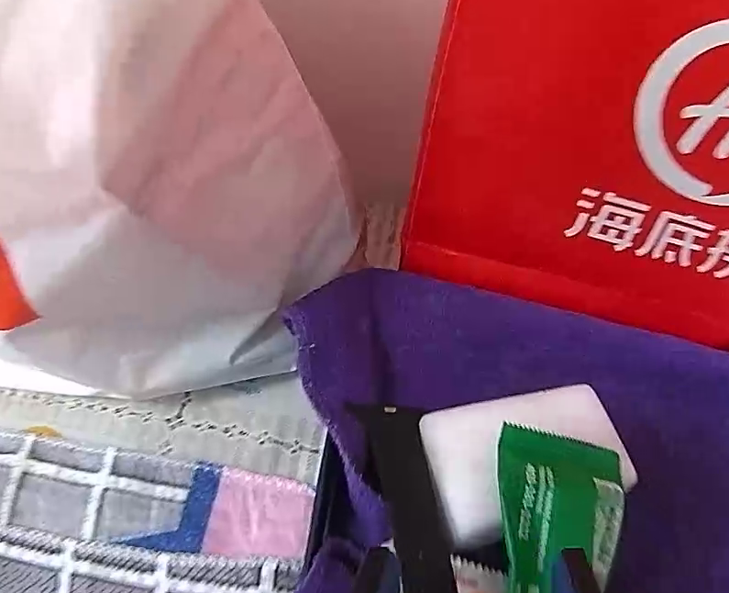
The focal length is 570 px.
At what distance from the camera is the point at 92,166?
0.410 feet

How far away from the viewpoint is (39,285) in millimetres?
153

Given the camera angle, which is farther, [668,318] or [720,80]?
[668,318]

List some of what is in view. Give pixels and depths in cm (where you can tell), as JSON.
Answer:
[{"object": "green sachet", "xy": [548, 565]}, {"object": "black watch strap", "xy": [429, 592], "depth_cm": 16.8}, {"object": "purple towel", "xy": [714, 426], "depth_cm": 24.7}, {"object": "white plastic bag", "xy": [54, 105], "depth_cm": 11.2}, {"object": "red paper bag", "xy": [685, 87], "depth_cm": 17.1}]

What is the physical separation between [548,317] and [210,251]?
0.153 m

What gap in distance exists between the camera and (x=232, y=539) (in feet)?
0.656

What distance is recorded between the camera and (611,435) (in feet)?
0.687

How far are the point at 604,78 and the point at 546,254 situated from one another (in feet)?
0.289

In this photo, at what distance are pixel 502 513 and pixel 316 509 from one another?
64 mm

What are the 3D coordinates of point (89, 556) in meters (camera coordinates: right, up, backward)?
(-0.114, -0.093, -0.188)

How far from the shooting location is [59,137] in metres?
0.117

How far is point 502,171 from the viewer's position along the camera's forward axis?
0.712 feet

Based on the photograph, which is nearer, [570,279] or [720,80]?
[720,80]

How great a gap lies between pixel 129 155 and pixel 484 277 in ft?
0.562

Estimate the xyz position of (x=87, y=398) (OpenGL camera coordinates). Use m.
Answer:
(-0.129, -0.039, -0.235)

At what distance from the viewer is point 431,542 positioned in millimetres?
180

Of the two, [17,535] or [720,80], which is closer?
[720,80]

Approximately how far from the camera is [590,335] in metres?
0.248
